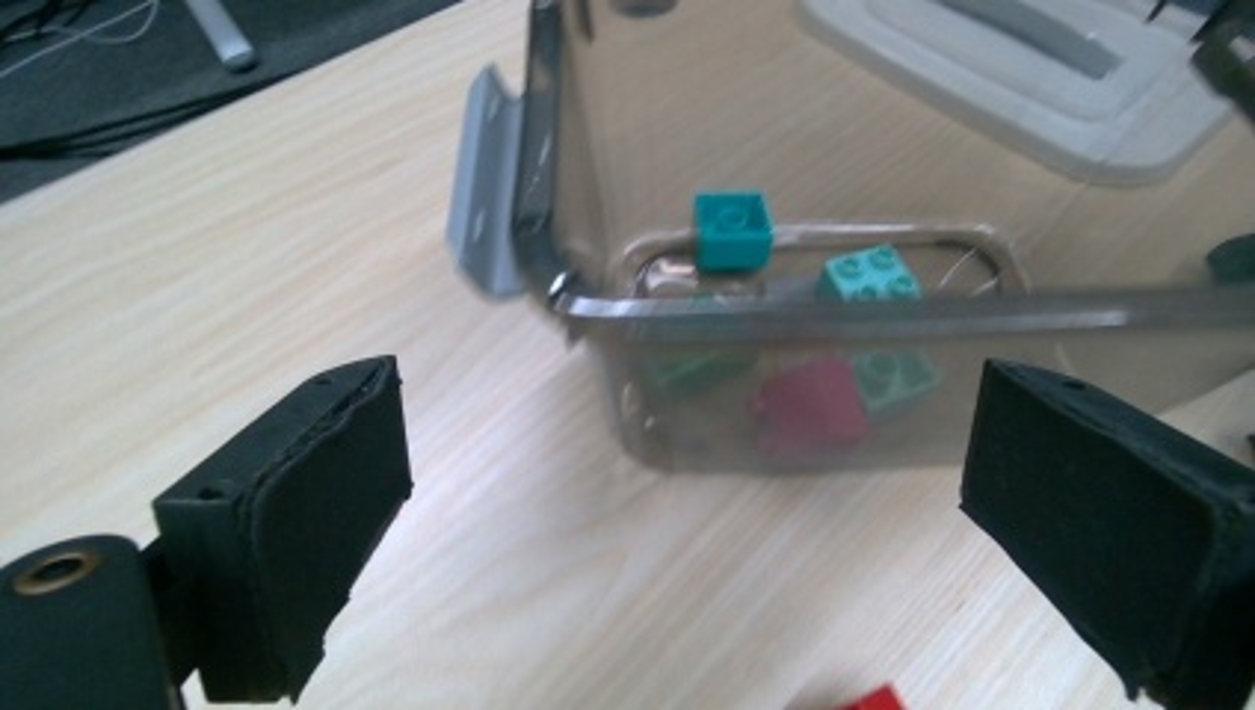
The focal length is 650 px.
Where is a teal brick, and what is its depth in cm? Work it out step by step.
Position in the image: (732, 229)
Endpoints: (732, 194), (736, 274)
Size in the image = √((736 - 732)² + (274 - 194)²) = 80 px
Real size ≈ 3.9 cm
Distance = focal length · real size / size in the image = 650 · 3.9 / 80 = 31.7 cm
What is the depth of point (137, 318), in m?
0.304
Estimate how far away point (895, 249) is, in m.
0.312
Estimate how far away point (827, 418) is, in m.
0.209
